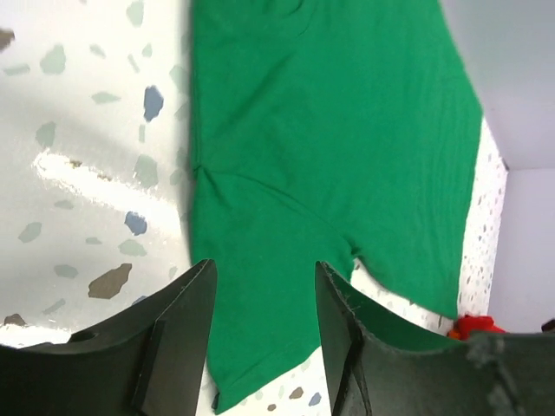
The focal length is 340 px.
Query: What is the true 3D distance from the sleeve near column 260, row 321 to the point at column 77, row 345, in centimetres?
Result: 21.7 cm
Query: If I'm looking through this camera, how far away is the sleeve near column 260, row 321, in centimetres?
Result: 26.7 cm
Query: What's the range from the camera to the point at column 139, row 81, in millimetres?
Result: 198 mm
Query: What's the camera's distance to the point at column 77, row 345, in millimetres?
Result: 60 mm
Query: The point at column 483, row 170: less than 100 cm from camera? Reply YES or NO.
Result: YES
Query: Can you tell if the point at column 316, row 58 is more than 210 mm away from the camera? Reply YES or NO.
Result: YES
